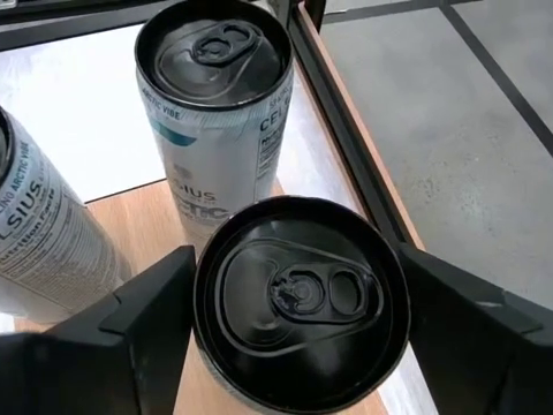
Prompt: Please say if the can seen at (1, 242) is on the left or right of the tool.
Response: left

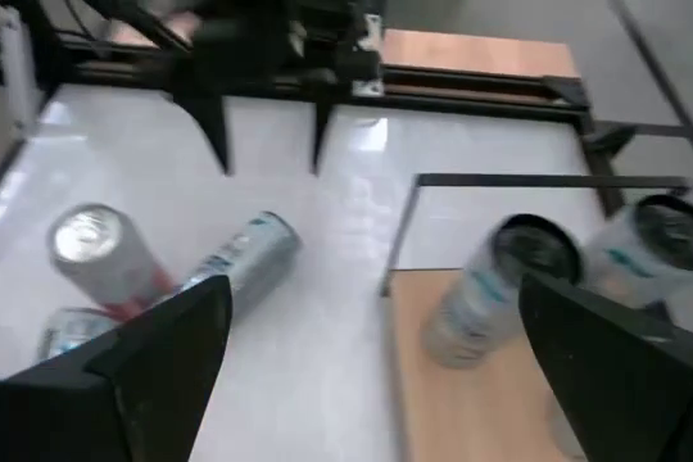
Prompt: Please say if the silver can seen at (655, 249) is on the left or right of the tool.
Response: right

